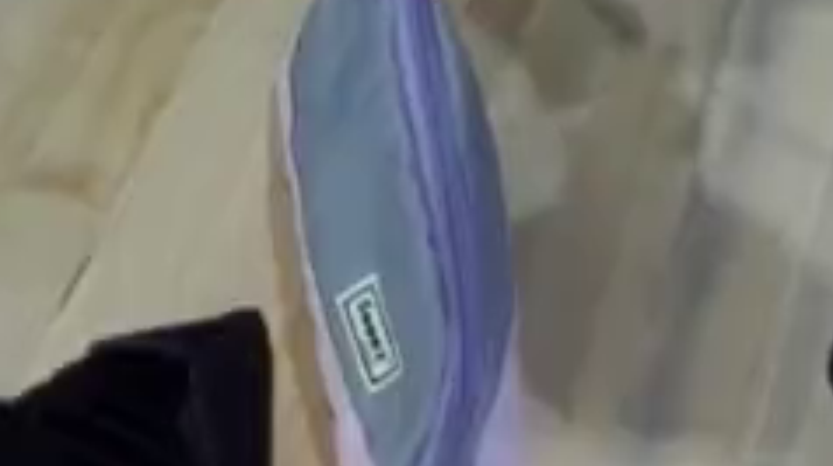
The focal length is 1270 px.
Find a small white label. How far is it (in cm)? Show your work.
Location: (379, 359)
Edge pixels: (356, 286), (386, 383)
Size in the image = sqrt((386 - 356)^2 + (383 - 286)^2) = 102 px
Real size ≈ 3.7 cm
Distance from the camera = focal length * real size / size in the image = 1270 * 3.7 / 102 = 46.1 cm
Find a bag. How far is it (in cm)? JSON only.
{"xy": [386, 124], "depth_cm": 46.7}
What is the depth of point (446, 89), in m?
0.46
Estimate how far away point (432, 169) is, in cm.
44.7
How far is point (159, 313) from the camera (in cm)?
53.6
